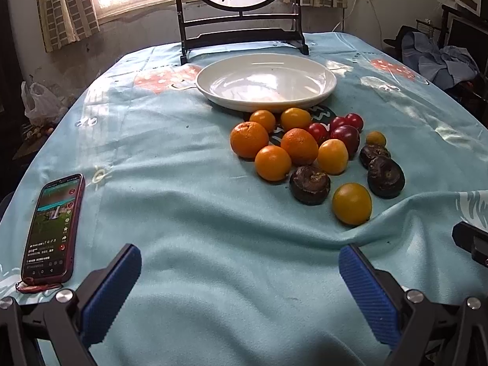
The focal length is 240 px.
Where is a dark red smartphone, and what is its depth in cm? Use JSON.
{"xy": [49, 253], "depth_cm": 19.3}
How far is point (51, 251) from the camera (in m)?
0.20
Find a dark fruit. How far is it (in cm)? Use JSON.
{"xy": [385, 177], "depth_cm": 22.8}
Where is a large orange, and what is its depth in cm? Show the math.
Position in the image: (249, 137)
Endpoints: (235, 152), (261, 125)
Apparent span = sqrt((261 - 235)^2 + (152 - 125)^2) = 37 px
Physical span ≈ 4.4 cm
Depth = focal length * physical span / apparent span = 240 * 4.4 / 37 = 28.5 cm
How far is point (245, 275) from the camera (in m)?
0.18
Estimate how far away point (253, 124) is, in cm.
28.6
